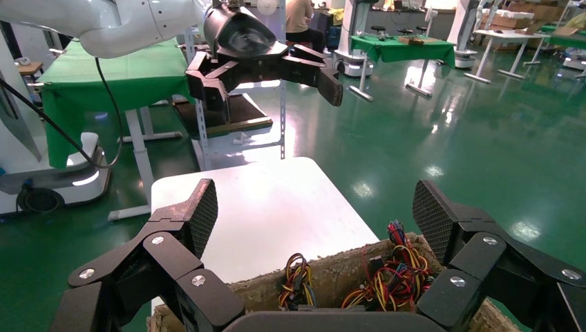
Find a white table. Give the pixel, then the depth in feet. (256,208), 3.1 feet
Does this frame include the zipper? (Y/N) N.
